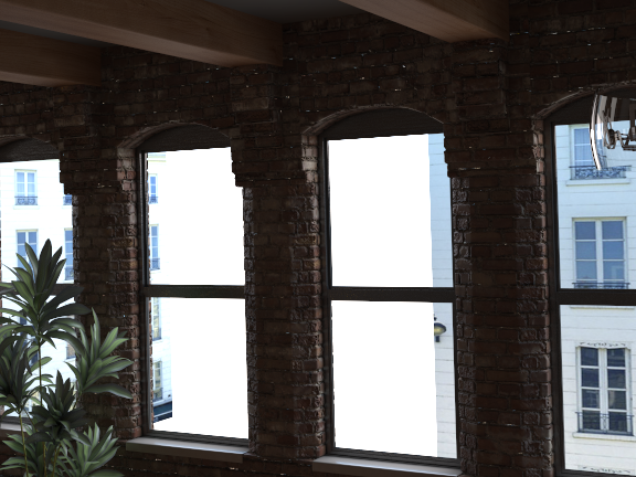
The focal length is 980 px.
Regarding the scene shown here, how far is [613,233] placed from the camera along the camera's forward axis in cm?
531

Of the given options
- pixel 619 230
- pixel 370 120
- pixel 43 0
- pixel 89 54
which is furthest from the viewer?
pixel 89 54

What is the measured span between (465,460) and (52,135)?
144 inches

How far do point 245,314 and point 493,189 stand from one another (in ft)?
6.18

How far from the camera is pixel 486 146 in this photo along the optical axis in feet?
17.8

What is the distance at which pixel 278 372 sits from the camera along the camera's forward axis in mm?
6181

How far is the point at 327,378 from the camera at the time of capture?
6.19 meters

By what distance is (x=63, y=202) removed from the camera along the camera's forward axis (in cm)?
729

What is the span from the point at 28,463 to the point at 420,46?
3.78m

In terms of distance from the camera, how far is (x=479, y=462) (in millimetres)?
5540

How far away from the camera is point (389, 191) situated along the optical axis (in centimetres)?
598

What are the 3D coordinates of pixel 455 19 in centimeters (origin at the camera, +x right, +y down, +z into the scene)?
(66, -106, 466)

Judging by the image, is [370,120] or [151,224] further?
[151,224]

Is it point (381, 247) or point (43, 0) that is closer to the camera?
point (43, 0)

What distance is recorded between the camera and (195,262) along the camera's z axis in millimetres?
6717

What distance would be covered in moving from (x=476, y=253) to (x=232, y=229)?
1811mm

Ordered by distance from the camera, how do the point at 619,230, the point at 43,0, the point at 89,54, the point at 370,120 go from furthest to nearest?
the point at 89,54 → the point at 370,120 → the point at 619,230 → the point at 43,0

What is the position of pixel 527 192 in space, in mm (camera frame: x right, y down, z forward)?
(1163, -254, 5382)

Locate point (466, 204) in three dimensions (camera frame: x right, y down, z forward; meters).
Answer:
(0.85, -0.19, 5.54)

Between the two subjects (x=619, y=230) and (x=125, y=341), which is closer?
(x=619, y=230)

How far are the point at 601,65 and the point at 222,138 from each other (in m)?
2.59

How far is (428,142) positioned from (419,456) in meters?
1.88

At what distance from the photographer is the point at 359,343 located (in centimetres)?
609
